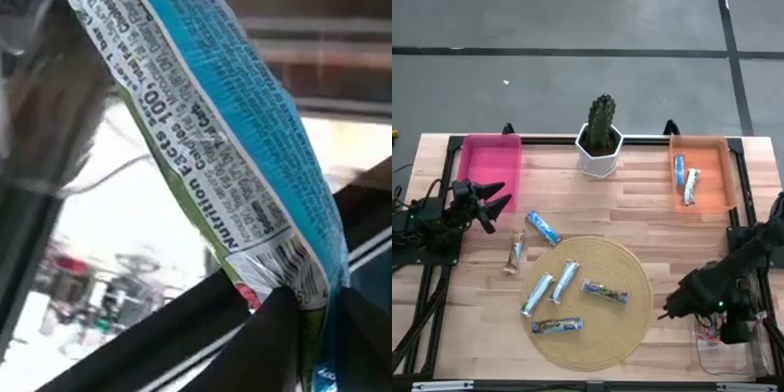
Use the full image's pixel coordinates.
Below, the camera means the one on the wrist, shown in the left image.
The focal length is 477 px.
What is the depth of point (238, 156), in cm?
9.7
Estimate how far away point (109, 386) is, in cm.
15.5
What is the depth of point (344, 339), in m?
0.086
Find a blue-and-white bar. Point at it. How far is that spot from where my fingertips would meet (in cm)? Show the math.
Where the fingertips would meet: pixel (311, 304), depth ≈ 10.9 cm
Blue-and-white bar: pixel (216, 122), depth ≈ 9.7 cm
Forward = object depth - fingertip depth = 9.7 - 10.9 = -1.2 cm
Right of the fingertips ≈ -2.0 cm
Down from the fingertips ≈ -3.9 cm
Straight-line distance = √(forward² + right² + down²) = √((-1.2)² + (-2.0)² + (-3.9)²) = 4.5 cm
